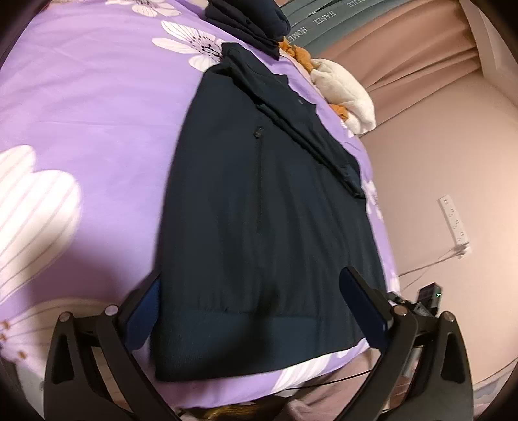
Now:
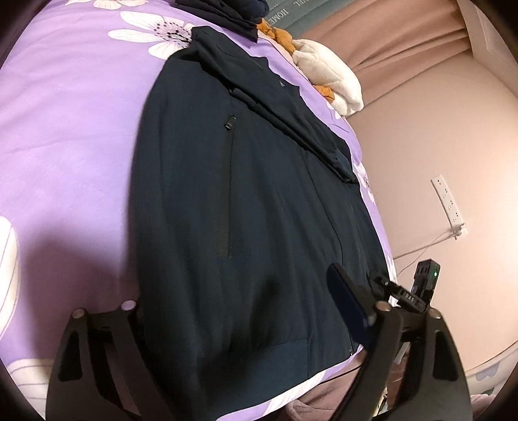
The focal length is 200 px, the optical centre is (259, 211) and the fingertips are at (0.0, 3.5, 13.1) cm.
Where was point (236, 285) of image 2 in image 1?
[263, 255]
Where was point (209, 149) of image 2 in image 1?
[243, 151]
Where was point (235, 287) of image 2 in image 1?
[262, 257]
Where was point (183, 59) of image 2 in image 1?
[218, 73]
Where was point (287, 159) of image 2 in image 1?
[304, 168]
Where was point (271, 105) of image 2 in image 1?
[292, 121]
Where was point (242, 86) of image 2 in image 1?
[268, 102]
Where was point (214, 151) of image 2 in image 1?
[247, 153]
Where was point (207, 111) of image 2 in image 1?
[240, 121]
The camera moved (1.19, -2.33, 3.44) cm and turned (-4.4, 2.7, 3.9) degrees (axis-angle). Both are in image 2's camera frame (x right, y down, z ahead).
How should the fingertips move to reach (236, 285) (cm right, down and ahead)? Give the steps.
In image 1: (263, 255)
Lens distortion: too large to triangulate
Depth by eye: about 11.8 cm
Right of the camera: about -1.4 cm
Down from the camera: about 4.6 cm
Offset = (right, down, depth) - fingertips = (-1.4, 4.6, 11.8) - (0.0, 3.5, 13.1) = (-1.4, 1.1, -1.3) cm
Would closing now pinch that exact spot? yes
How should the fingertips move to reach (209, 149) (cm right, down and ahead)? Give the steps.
In image 1: (243, 151)
Lens distortion: too large to triangulate
Depth by eye: about 15.4 cm
Right of the camera: about -4.1 cm
Down from the camera: about -5.1 cm
Offset = (right, down, depth) - fingertips = (-4.1, -5.1, 15.4) - (0.0, 3.5, 13.1) = (-4.1, -8.6, 2.3) cm
Would closing now pinch that exact spot? no
